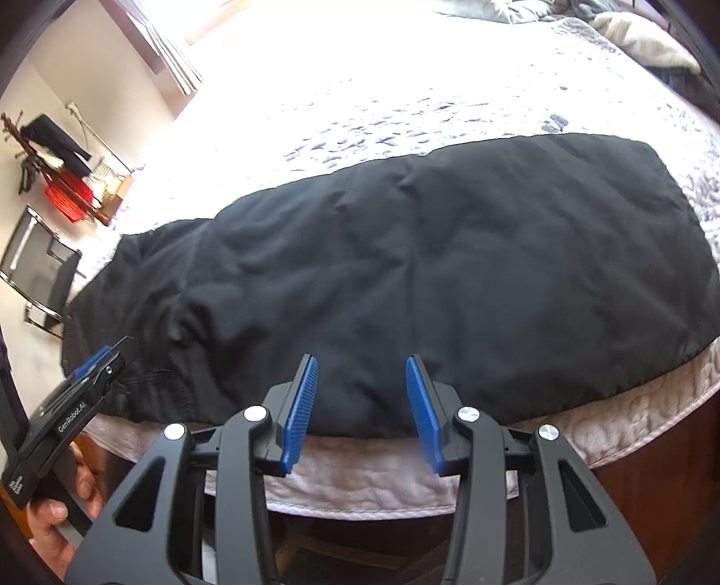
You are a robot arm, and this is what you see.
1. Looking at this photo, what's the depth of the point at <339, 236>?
181 mm.
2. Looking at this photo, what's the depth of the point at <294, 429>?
78 mm.
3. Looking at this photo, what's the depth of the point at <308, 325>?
172 mm.
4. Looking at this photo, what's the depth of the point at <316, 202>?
197 mm.
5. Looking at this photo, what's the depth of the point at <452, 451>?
66 mm.
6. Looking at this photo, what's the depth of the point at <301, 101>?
397 mm.
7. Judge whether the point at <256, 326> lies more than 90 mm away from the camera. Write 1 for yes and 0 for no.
1
